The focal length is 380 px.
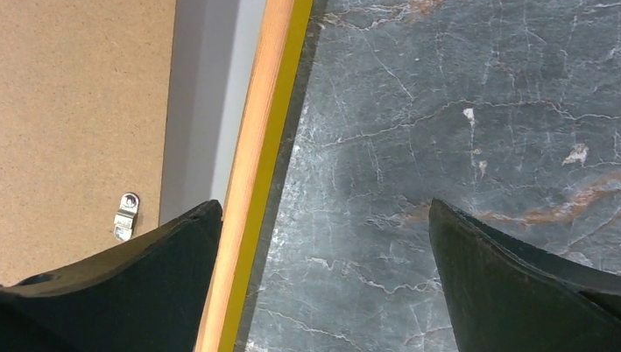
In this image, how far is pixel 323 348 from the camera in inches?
8.50

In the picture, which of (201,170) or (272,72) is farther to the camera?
(201,170)

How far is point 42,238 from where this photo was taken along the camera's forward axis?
0.618 feet

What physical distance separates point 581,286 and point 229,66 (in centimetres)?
19.3

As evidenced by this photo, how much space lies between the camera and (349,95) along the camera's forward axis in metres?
0.190

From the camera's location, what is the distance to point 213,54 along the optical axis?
21.6 centimetres

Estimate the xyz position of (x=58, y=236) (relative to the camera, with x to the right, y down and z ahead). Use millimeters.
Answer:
(-123, 30, 190)

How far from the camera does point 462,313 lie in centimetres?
11.3

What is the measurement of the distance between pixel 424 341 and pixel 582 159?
0.378 ft

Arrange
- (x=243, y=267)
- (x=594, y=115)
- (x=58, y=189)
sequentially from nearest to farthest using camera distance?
(x=594, y=115) < (x=58, y=189) < (x=243, y=267)

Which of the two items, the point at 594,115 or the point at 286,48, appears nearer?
the point at 594,115

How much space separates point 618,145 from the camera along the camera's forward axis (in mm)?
151

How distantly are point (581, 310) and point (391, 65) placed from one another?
14.3cm

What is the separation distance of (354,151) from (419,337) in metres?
0.102

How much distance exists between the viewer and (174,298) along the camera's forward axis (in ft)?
0.354

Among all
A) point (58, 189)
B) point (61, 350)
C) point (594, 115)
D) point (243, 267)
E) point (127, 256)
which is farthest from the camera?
point (243, 267)

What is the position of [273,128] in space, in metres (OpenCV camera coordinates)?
(-0.019, -0.025, 0.200)

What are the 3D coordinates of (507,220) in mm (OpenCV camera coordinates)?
(91, 20, 171)

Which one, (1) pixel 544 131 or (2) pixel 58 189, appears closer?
(1) pixel 544 131

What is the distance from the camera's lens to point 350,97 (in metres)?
0.190

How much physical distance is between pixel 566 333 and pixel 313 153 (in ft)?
0.493

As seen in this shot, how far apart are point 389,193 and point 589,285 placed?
0.127 m

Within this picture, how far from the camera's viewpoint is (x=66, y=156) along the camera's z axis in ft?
0.603
